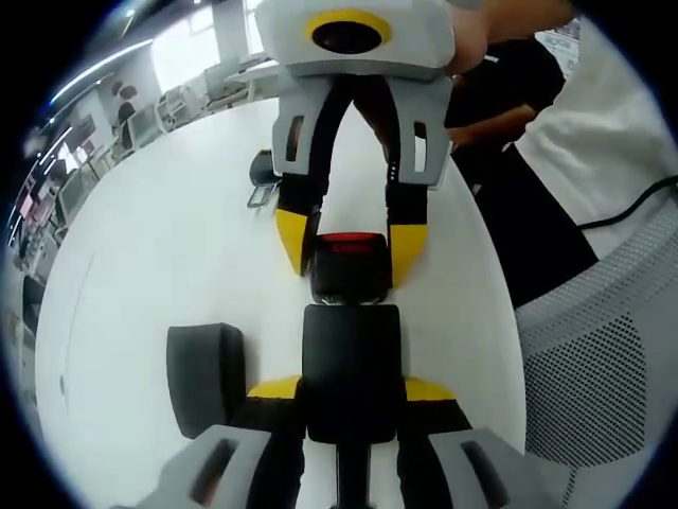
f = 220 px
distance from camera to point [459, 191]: 8in
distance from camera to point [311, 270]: 5in
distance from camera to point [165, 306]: 6in
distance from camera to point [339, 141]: 10in
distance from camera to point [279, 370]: 5in
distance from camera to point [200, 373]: 4in
